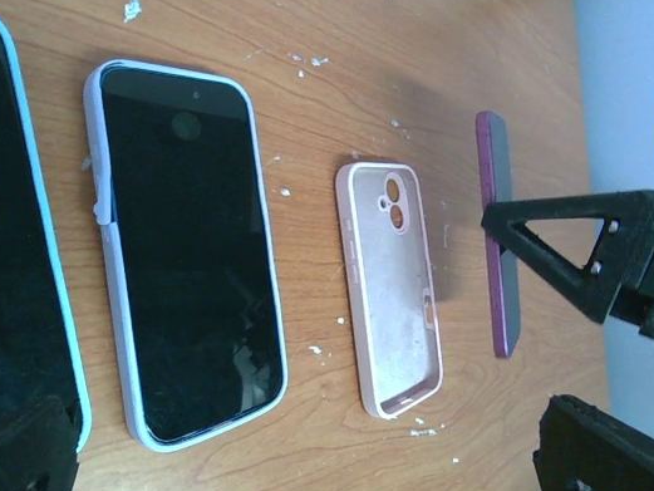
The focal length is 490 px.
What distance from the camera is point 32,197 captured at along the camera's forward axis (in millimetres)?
153

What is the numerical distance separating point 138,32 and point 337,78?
13.0cm

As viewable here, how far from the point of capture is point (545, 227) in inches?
21.75

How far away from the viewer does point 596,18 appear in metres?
0.759

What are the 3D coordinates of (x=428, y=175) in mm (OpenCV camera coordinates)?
(75, -52, 371)

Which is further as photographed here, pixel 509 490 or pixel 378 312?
pixel 509 490

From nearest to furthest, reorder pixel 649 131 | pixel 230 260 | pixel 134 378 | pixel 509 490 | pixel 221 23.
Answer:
1. pixel 134 378
2. pixel 230 260
3. pixel 221 23
4. pixel 509 490
5. pixel 649 131

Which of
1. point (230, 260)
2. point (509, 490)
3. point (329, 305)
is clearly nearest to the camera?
point (230, 260)

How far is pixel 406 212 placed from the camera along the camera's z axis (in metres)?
0.340

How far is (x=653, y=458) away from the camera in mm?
68

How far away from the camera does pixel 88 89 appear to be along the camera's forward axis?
17.5 cm

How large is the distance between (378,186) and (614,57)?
2.042 ft

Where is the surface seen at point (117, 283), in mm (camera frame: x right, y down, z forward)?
(-76, 14, 174)

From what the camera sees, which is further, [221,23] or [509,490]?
[509,490]

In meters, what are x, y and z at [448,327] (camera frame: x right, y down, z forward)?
(0.091, 0.061, 0.373)

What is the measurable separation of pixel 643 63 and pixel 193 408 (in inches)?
31.20

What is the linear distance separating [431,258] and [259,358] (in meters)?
0.184

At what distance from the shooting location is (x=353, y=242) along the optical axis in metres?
0.281

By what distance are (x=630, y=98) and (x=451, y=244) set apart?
0.519 m

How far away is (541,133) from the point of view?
576mm

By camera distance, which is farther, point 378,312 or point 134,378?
point 378,312

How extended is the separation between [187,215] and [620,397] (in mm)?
720

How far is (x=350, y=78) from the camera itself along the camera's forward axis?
309 mm
